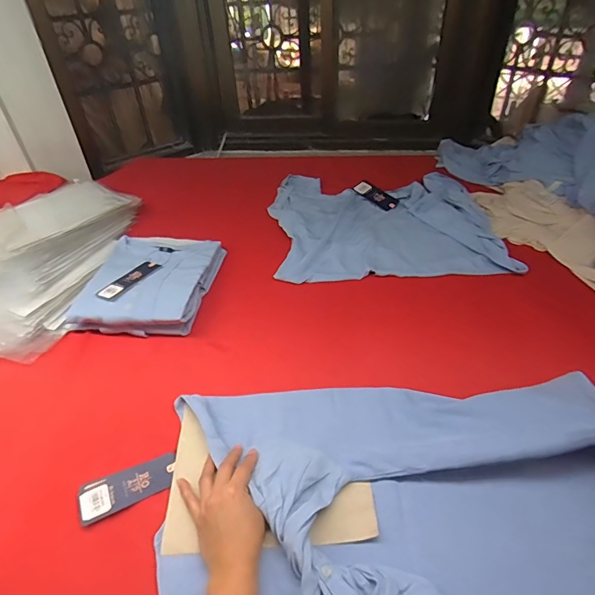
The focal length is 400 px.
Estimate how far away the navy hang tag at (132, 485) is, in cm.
52.1
